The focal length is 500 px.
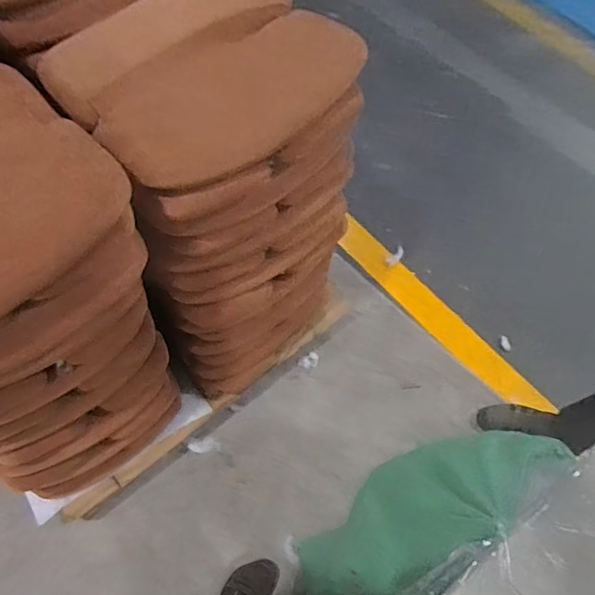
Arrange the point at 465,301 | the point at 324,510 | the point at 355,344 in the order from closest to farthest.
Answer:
the point at 324,510 → the point at 355,344 → the point at 465,301

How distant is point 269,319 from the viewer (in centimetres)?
124.7

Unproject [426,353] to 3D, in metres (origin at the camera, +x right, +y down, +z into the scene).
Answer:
(0.379, 0.188, 1.589)

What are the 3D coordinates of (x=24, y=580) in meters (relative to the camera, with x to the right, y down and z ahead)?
(-0.727, 0.751, 1.114)

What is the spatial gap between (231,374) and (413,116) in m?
1.376

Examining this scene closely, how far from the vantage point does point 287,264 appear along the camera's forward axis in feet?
3.709

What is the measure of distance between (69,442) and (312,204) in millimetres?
704

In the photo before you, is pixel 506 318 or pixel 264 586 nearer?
pixel 264 586

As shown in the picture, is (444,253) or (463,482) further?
(444,253)

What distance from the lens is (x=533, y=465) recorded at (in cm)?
76.4

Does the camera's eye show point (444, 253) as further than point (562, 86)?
No

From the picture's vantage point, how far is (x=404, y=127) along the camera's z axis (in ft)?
6.994

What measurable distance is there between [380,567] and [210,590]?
0.553 metres

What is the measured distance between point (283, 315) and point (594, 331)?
986 mm

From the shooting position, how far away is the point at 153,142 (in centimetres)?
80.0

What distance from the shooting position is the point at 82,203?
65.6cm

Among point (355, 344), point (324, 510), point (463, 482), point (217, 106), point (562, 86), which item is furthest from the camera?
point (562, 86)

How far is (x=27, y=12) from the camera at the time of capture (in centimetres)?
89.5

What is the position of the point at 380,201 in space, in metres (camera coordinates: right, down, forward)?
(0.264, -0.300, 1.869)

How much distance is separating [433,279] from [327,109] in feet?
3.422

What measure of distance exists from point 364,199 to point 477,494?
1297 mm

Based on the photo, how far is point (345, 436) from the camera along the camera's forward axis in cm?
139.4

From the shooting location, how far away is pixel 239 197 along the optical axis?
863 millimetres
